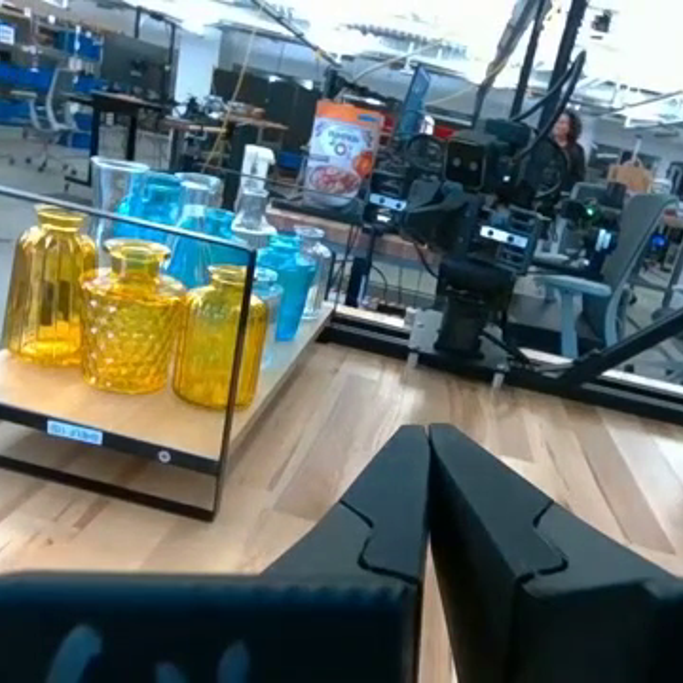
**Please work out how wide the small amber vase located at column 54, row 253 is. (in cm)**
5.1

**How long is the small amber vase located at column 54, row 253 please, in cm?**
11.3

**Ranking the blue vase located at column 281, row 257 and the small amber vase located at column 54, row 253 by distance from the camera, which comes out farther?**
blue vase

